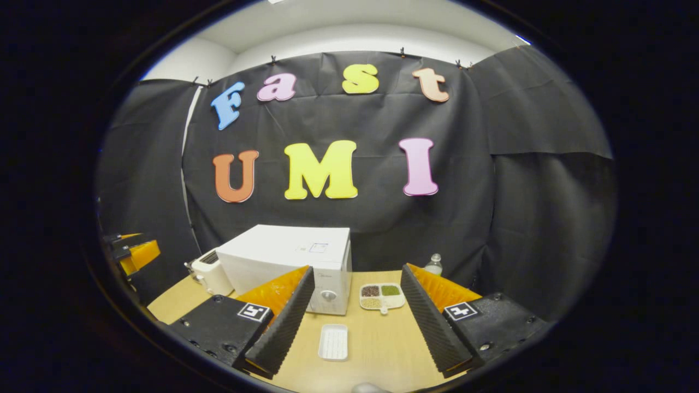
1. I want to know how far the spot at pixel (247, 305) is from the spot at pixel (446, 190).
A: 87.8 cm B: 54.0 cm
A
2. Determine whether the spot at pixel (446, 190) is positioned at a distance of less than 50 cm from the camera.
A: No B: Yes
A
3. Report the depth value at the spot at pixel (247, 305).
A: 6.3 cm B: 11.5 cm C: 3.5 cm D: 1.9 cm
A
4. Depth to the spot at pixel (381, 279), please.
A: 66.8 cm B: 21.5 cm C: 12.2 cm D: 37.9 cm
A
